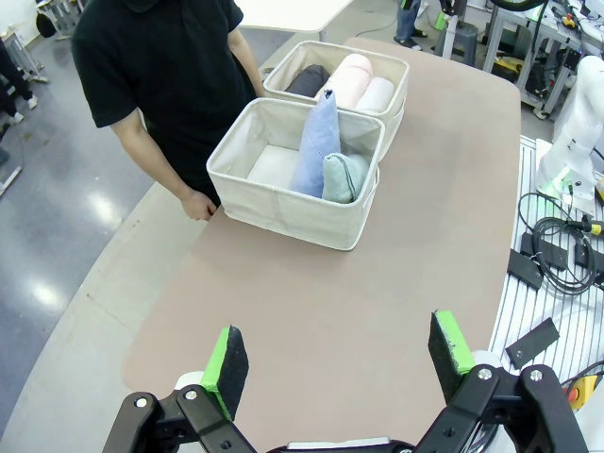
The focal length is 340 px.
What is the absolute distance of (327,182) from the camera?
1.820 ft

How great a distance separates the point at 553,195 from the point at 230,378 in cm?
105.2

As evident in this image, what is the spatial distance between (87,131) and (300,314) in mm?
2588

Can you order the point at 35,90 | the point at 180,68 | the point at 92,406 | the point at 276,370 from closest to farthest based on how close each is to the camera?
1. the point at 276,370
2. the point at 180,68
3. the point at 92,406
4. the point at 35,90

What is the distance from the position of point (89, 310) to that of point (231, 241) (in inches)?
53.52

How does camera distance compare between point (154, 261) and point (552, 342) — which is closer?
point (552, 342)

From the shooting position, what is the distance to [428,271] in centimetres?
60.0

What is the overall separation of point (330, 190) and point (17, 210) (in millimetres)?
2596

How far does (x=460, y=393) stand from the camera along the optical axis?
77mm

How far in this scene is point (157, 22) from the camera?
1.811ft

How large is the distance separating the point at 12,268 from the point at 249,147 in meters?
2.115

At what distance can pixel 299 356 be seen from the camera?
1.791 ft

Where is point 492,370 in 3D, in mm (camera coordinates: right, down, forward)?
(56, 41, 83)

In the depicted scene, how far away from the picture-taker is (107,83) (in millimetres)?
577

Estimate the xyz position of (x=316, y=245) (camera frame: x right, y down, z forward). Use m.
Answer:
(0.031, 0.030, 0.646)

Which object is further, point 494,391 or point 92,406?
point 92,406

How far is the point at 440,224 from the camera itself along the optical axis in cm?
64.8

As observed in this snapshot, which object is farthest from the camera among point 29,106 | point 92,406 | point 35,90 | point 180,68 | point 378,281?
point 35,90

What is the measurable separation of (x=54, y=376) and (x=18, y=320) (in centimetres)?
50.0

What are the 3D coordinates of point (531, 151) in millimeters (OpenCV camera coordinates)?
(750, -253, 912)

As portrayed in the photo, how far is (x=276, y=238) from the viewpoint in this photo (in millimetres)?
662

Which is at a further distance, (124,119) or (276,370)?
(124,119)

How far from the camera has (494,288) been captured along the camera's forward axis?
0.570 metres
